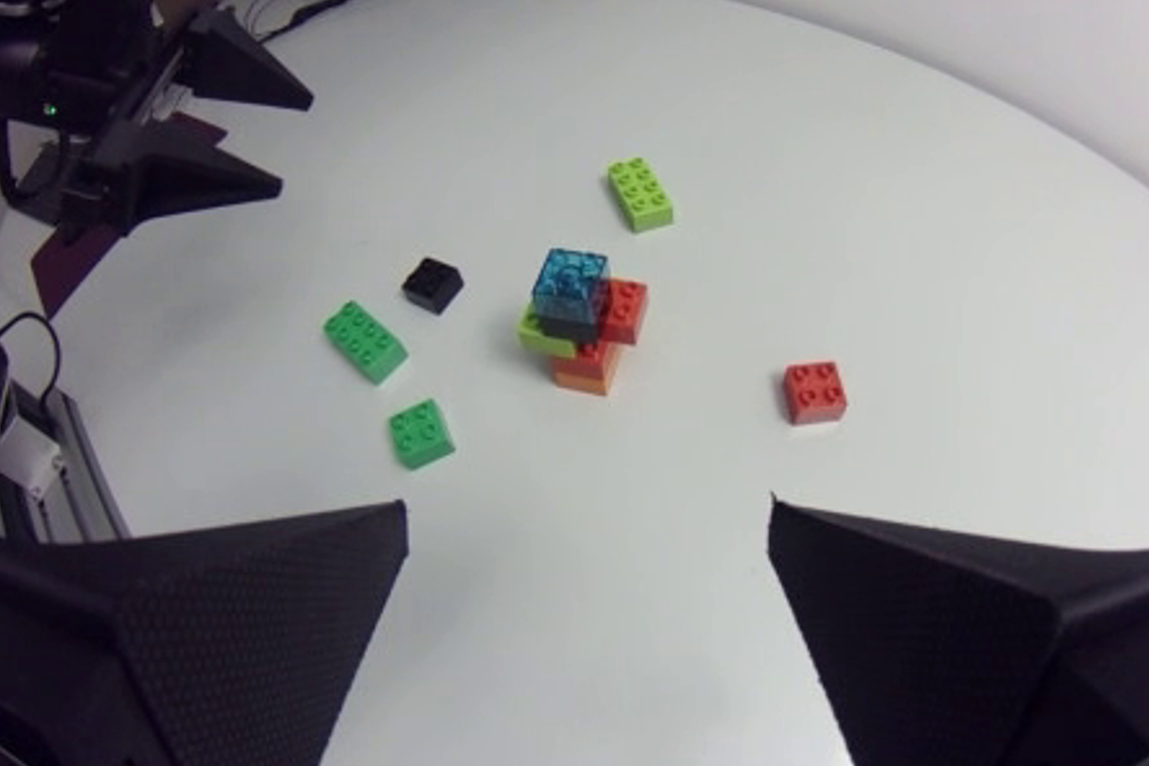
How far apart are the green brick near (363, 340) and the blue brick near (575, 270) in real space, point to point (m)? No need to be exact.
around 0.18 metres
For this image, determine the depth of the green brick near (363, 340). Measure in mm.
around 383 millimetres
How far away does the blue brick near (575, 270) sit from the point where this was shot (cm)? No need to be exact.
around 29 centimetres
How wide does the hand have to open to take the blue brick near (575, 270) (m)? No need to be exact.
around 0.03 metres
